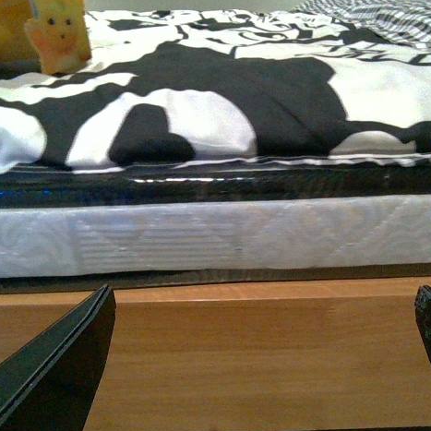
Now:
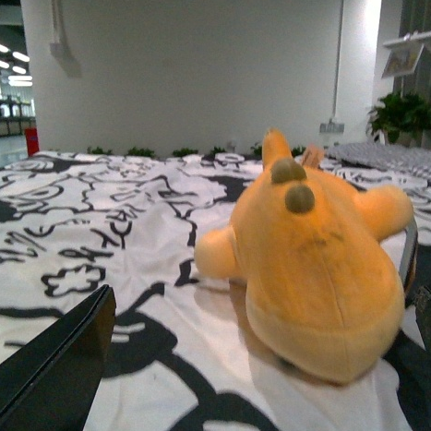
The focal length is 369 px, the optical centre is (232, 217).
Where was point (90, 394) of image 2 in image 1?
on the gripper
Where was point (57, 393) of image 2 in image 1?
on the gripper
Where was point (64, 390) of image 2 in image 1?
on the gripper
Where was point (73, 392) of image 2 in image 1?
on the gripper
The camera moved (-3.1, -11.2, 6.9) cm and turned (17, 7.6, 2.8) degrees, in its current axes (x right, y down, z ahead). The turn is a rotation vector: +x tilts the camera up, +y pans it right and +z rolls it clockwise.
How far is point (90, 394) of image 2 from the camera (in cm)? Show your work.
Same point in image 1: it moves with the camera, so can't triangulate
Depth by eye ≈ 8.7 cm
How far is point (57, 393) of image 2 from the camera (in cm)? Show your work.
Same point in image 1: it moves with the camera, so can't triangulate
Depth by eye ≈ 7.3 cm
